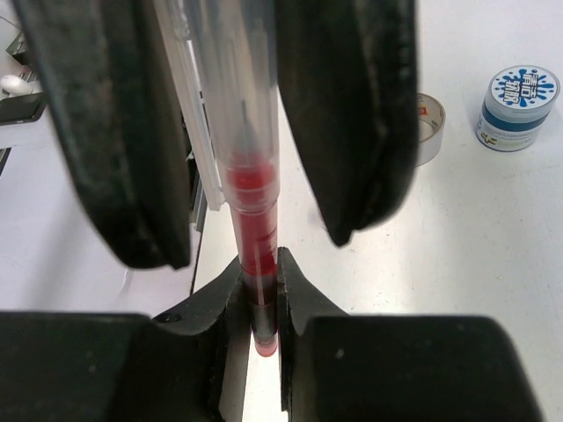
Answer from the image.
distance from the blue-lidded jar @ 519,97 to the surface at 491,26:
8.4 inches.
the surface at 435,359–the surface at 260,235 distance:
2.1 inches.
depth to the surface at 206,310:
3.1 inches.
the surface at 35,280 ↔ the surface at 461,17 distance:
30.6 inches.
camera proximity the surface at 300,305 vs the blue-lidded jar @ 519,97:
The surface at 300,305.
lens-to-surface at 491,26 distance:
19.3 inches.
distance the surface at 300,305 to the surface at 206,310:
0.9 inches.
